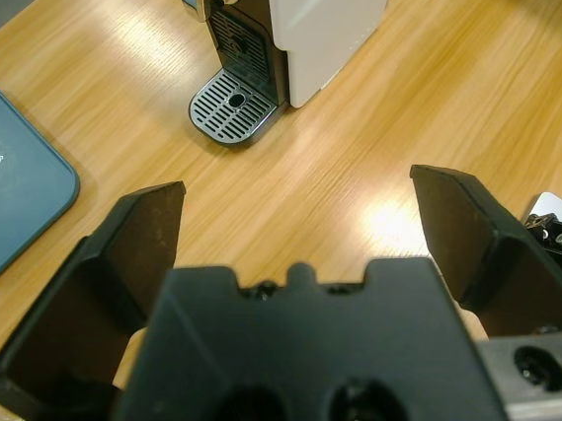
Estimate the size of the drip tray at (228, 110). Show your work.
Real size ≈ 8.7 cm
Edges: (199, 92), (262, 132)
Apparent size = √((262 − 199)² + (132 − 92)²) = 75 px
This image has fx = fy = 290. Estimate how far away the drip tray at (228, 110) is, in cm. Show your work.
Distance from the camera = focal length × real size ÷ apparent size = 290 × 8.7 ÷ 75 = 33.6 cm
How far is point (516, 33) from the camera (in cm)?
38.6
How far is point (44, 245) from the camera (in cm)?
30.8
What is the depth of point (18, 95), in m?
0.363
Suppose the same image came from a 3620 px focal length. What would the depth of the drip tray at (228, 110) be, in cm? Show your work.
Distance from the camera = focal length × real size ÷ apparent size = 3620 × 8.7 ÷ 75 = 419.9 cm
